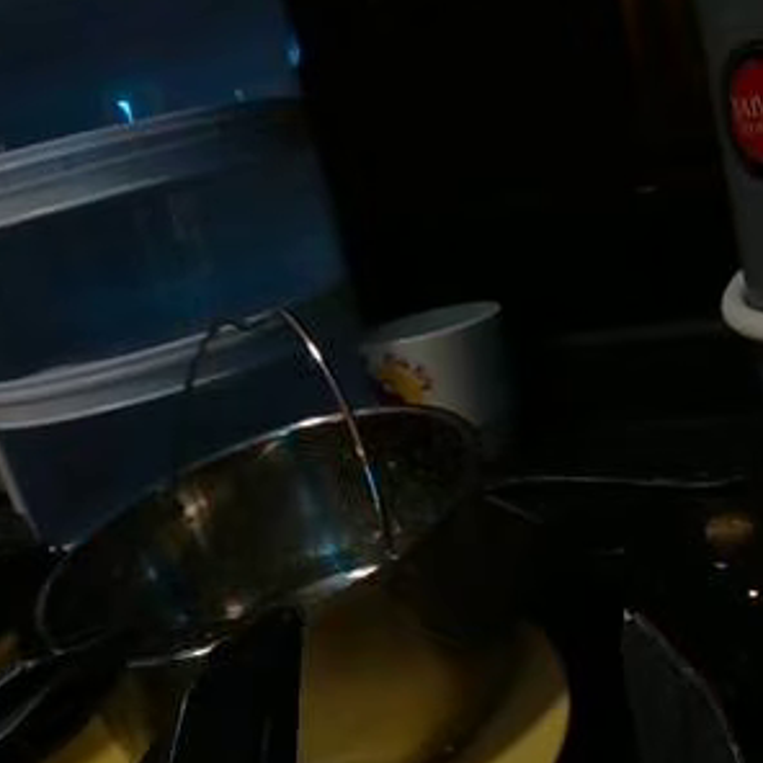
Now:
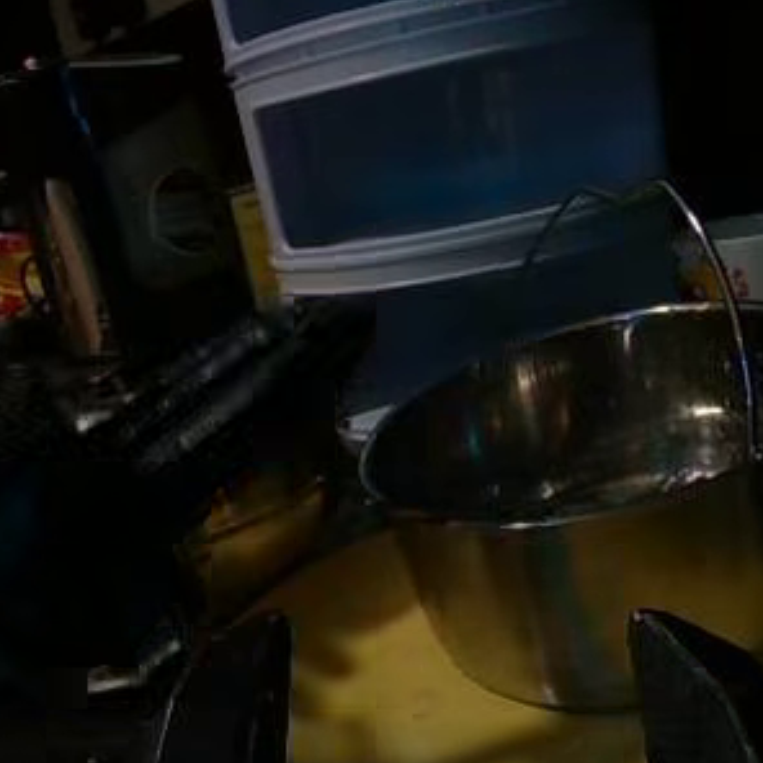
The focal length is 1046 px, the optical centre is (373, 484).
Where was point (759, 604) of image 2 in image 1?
[425, 694]
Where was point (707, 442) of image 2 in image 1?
[371, 540]
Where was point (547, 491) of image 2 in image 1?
[234, 608]
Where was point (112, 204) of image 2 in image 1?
out of view
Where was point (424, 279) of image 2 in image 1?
[119, 403]
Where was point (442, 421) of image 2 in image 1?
[125, 550]
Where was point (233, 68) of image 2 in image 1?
out of view
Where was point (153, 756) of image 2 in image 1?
on the gripper
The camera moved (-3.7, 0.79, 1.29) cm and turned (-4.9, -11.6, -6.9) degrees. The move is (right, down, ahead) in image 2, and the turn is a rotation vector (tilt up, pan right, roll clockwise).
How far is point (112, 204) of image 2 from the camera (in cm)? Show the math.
Match in image 1: out of view, so can't triangulate
Depth: about 78.4 cm
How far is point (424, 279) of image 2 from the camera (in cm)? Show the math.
Match in image 1: (119, 403)
Lens distortion: small
Corrected for the turn = (119, 403) rotated by (4.9, 11.6, 6.9) degrees = (350, 299)
Shift in x = 350 - 424 = -74 px
Pixels from centre = 350 - 373 = -23 px
Depth = (focal length * move right - pixels from centre * move ahead) / shift = (1046 * (-3.7) - (-23) * 1.29) / (-74) = (-3870.2 - (-29.67)) / (-74) = -3840.53 / (-74) = 51.9 cm
